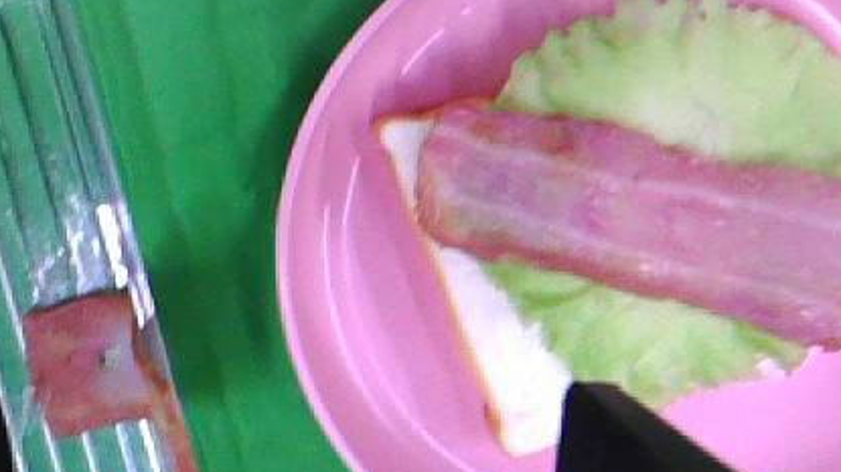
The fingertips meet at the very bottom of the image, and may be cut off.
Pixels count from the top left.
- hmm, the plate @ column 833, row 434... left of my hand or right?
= right
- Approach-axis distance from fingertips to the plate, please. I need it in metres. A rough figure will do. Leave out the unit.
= 0.15
